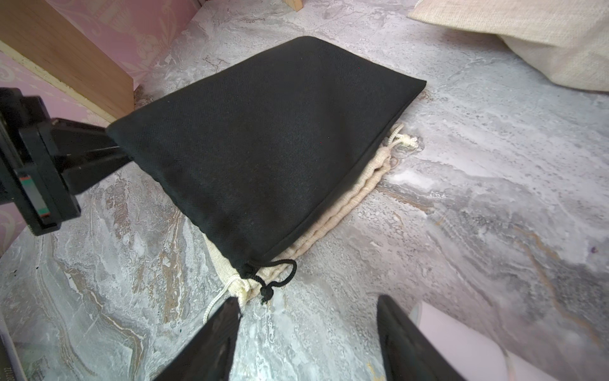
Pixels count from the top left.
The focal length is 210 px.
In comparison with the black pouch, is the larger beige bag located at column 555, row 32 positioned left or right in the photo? Right.
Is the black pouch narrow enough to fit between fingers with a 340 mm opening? Yes.
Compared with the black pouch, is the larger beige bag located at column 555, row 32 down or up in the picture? Up.
